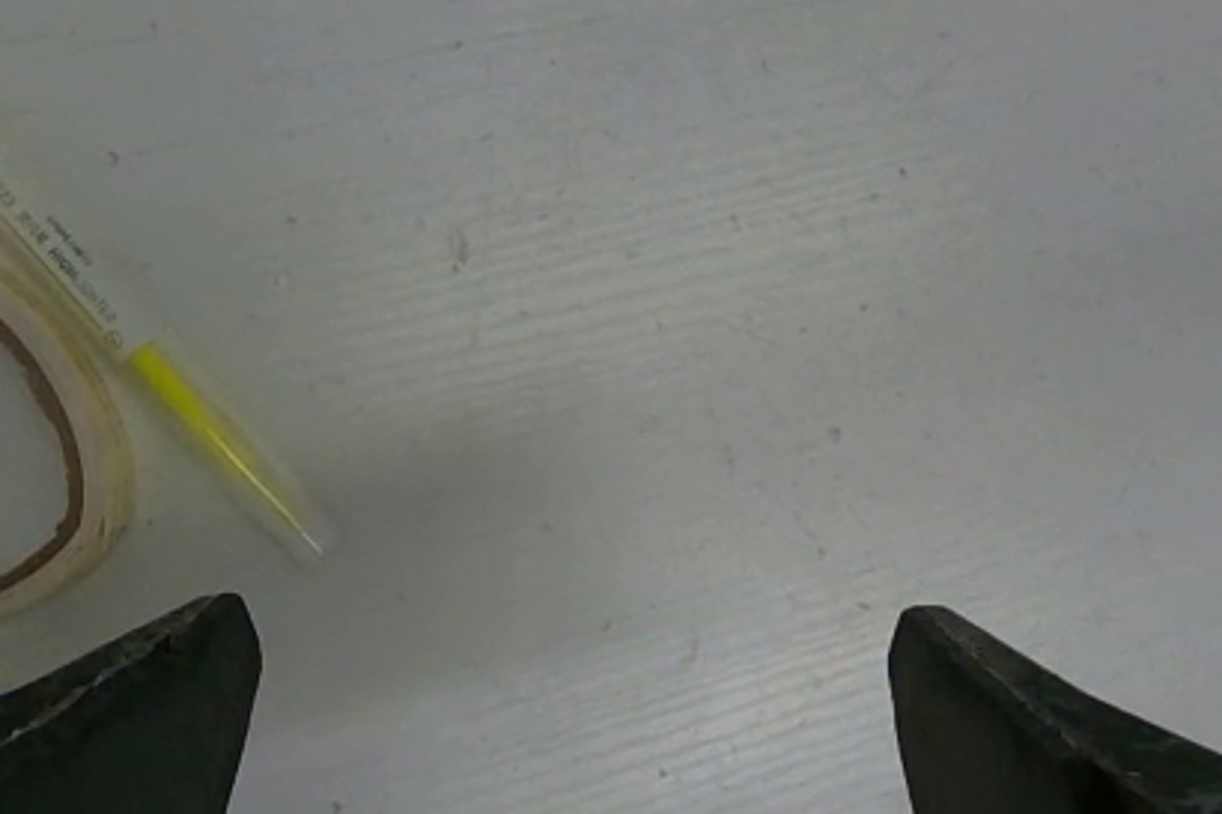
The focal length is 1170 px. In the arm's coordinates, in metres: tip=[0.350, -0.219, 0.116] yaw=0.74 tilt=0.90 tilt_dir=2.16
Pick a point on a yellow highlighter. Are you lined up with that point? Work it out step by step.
Yellow highlighter: pixel (40, 234)
Where the gripper would land if lowered straight down: (497, 579)
Offset right in the picture ≈ -0.088 m
Offset up in the picture ≈ 0.067 m
Picture right, in the arm's axes = (cos(yaw), sin(yaw)) = (cos(0.74), sin(0.74)) = (0.738, 0.674)
Picture up, in the arm's axes = (-sin(yaw), cos(yaw)) = (-0.674, 0.738)
Move = offset right × picture right + offset up × picture up = -0.088 × (0.738, 0.674) + 0.067 × (-0.674, 0.738) = (-0.110, -0.010) m
Target = tip + move = (0.350, -0.219) + (-0.110, -0.010) = (0.240, -0.229) m
Length of the move = √((-0.110)² + (-0.010)²) = 0.110 m
Lined up (within 0.02 m)? 0.110 ≥ 0.02, so no
